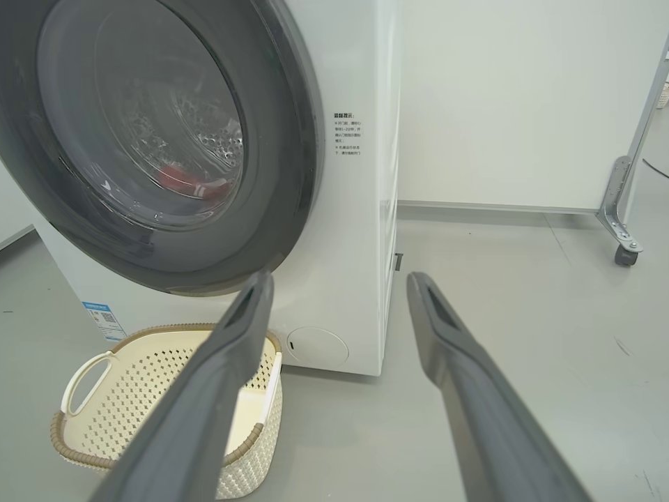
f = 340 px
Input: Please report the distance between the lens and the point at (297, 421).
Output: Around 0.52 m
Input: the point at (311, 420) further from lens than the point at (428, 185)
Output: No
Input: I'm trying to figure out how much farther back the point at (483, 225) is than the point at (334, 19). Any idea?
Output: Around 0.69 m
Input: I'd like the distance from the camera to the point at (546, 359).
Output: Around 0.59 m
